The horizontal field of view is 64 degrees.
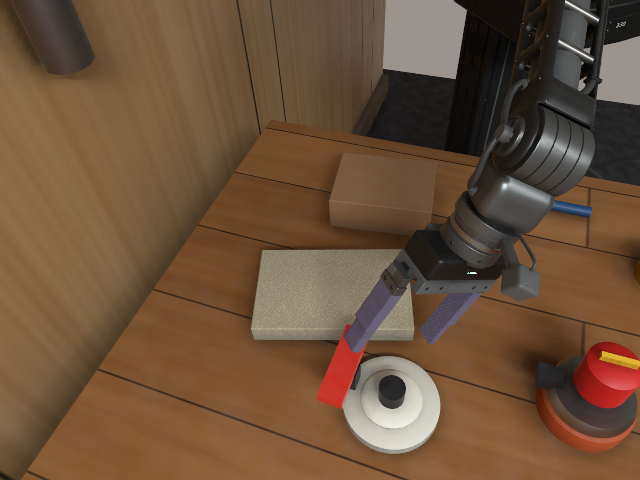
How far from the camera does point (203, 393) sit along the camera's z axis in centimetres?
66.5

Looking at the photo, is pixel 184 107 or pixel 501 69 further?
pixel 501 69

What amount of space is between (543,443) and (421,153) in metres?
0.540

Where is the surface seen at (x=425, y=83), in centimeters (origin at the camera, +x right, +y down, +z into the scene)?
(49.6, -73.5, 240.0)

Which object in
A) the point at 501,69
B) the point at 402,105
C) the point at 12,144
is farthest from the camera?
the point at 402,105

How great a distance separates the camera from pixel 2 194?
0.600m

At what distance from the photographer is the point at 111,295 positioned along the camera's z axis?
0.835 metres

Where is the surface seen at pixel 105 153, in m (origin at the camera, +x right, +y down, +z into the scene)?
(-0.313, -0.126, 0.746)

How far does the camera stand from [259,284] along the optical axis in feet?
2.424

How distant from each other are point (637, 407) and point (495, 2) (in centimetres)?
77.4

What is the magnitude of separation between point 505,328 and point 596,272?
0.179 metres

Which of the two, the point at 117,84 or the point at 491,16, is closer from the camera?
the point at 117,84

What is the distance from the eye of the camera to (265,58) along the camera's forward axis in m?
1.166

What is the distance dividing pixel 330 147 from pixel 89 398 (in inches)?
23.28

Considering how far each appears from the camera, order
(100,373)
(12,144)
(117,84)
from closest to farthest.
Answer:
1. (12,144)
2. (100,373)
3. (117,84)

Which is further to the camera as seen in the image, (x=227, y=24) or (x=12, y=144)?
(x=227, y=24)

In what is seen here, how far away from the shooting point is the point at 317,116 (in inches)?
63.05

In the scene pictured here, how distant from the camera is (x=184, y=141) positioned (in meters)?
0.933

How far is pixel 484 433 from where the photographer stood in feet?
2.009

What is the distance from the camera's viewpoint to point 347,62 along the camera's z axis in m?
1.770

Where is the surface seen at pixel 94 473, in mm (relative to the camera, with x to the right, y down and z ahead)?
(-268, 277, 607)

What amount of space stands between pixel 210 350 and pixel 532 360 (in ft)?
1.417

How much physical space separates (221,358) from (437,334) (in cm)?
29.1
